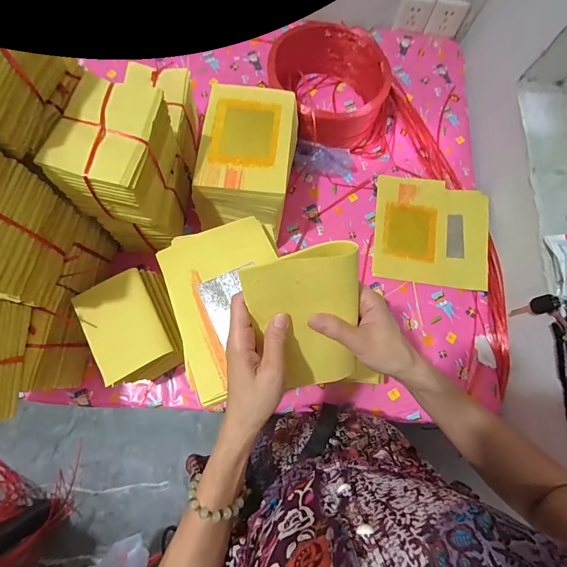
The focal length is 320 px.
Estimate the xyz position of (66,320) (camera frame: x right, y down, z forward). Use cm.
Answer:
(-36.3, 6.2, 52.9)

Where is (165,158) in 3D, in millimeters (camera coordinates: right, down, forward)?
(-195, -207, 526)

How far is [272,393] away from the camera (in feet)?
0.92

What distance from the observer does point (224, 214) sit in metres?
0.62

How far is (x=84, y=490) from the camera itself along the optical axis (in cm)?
118.6

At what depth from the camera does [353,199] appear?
2.423 ft

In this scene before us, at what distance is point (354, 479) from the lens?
0.31 m

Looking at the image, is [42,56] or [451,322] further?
[451,322]

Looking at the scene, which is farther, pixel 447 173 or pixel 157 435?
pixel 157 435

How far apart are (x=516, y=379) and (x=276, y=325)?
0.57 meters

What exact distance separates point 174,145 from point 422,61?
744 mm

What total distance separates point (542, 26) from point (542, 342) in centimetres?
61.8

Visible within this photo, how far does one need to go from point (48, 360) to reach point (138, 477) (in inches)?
38.22

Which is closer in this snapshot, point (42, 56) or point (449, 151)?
point (42, 56)

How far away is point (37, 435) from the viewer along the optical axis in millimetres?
1228

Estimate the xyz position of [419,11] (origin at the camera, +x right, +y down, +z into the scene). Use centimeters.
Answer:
(36.2, -72.6, 84.4)

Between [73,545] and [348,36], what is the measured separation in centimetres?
181.2

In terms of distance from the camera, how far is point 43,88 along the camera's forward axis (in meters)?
0.42

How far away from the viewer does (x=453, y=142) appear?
0.80 m

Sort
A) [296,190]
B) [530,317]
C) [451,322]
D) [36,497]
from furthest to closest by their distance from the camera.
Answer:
[36,497]
[296,190]
[451,322]
[530,317]

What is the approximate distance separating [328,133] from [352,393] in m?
0.57

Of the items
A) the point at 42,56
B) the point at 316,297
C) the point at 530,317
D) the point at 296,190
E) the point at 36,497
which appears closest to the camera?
the point at 316,297

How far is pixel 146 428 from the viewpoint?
1257mm
